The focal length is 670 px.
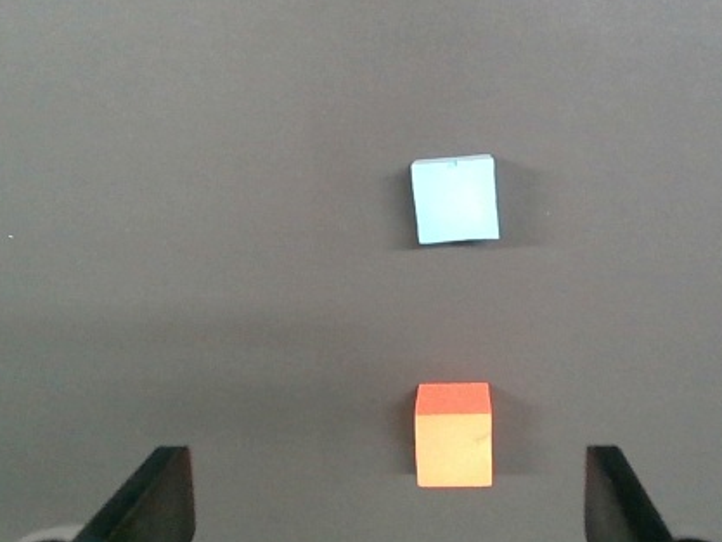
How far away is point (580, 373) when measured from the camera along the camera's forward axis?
568mm

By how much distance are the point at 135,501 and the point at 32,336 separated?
55.8 cm

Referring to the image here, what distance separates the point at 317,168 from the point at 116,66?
18.6 cm

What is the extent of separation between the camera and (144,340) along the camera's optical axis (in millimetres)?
617

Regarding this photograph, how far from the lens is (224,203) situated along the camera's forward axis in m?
0.578

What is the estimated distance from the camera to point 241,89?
553 mm

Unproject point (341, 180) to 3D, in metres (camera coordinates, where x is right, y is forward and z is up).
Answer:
(-0.015, 0.559, 0.075)

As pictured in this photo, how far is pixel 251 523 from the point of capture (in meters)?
0.645

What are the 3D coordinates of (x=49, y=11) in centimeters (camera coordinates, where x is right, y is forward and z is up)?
(-25.6, 56.1, 21.4)

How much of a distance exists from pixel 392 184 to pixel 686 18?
10.51 inches

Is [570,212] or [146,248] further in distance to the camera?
[146,248]

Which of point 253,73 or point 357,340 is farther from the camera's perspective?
point 357,340

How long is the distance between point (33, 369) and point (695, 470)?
59.9cm

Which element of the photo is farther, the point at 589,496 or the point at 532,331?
the point at 532,331

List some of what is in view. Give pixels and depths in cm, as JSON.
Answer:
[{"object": "orange block", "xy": [456, 432], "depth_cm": 53.1}, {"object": "blue block", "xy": [456, 198], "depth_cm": 48.5}]

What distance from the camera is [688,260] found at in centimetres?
53.3

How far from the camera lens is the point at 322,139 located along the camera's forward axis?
0.553m

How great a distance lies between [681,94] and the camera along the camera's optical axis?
0.504 meters
